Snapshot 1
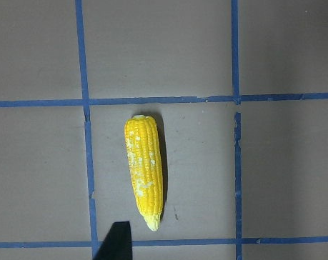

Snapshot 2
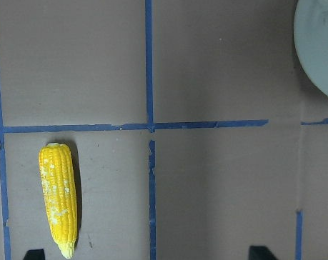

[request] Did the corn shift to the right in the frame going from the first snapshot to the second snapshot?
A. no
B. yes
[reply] A
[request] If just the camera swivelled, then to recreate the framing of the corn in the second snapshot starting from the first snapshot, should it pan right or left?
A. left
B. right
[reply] B
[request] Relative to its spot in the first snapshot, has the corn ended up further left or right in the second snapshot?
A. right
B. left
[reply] B
